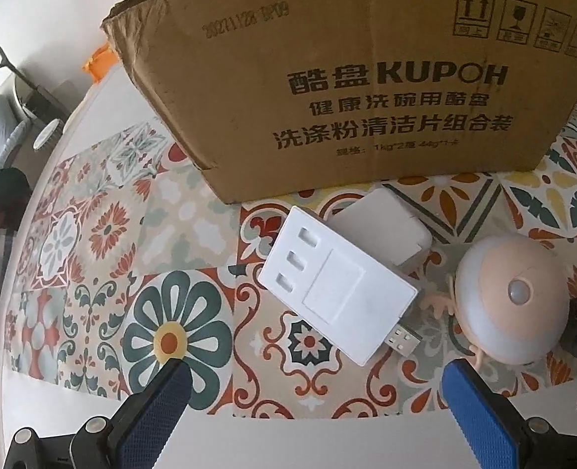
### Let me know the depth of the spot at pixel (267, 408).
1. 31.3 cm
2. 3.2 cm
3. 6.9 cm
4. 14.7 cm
4. 14.7 cm

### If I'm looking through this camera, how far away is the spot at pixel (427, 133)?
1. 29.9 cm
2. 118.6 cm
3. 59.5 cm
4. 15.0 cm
4. 15.0 cm

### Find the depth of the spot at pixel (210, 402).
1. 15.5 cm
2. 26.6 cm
1. 15.5 cm

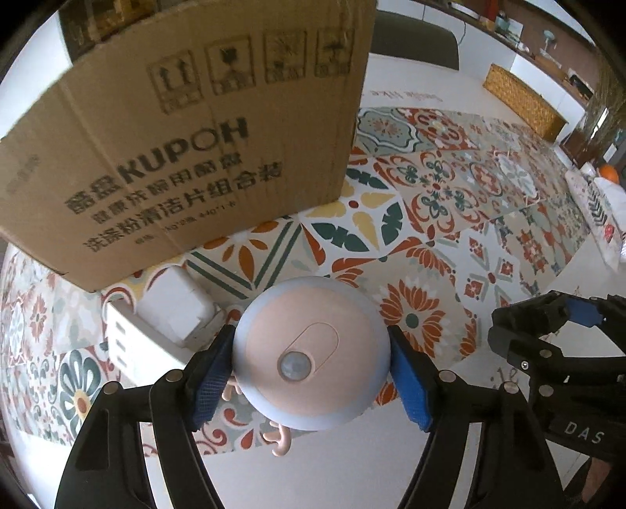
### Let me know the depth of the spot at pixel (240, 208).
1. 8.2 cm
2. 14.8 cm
2. 14.8 cm

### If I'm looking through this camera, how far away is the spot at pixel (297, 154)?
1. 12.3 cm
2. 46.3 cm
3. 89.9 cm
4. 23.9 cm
1. 12.3 cm

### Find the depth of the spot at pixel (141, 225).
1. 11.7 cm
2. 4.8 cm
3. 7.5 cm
1. 11.7 cm

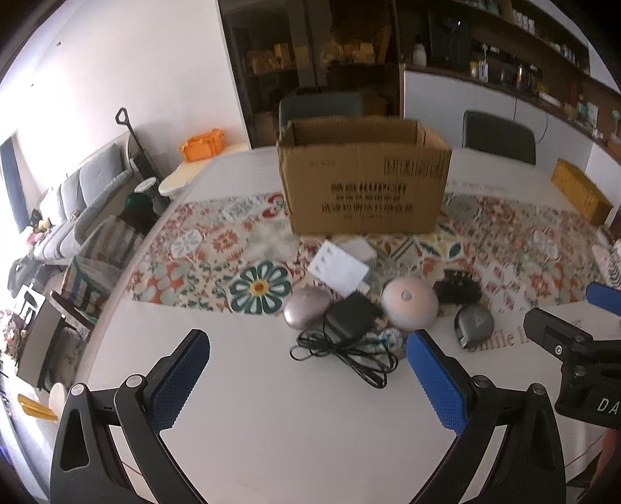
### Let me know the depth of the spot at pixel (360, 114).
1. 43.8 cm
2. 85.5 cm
2. 85.5 cm

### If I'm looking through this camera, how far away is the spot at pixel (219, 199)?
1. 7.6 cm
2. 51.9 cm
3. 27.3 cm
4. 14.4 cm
2. 51.9 cm

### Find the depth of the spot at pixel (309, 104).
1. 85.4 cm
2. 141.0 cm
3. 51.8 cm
1. 85.4 cm

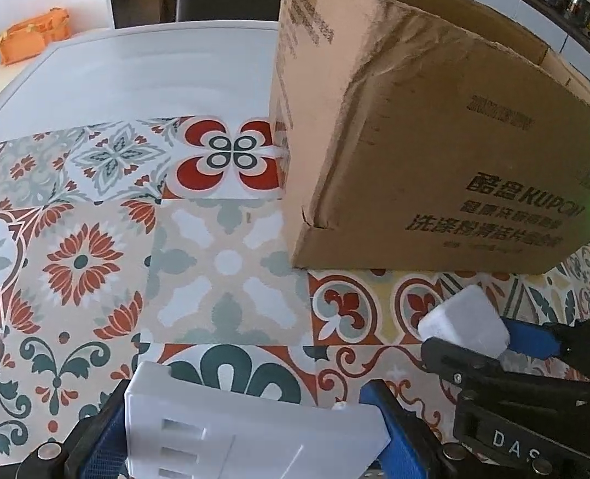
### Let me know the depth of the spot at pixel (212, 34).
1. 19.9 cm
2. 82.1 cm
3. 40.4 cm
3. 40.4 cm

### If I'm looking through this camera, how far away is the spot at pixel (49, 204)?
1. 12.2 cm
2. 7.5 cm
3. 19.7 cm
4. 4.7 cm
3. 19.7 cm

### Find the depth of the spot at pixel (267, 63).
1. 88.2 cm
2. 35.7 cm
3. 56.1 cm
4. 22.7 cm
2. 35.7 cm

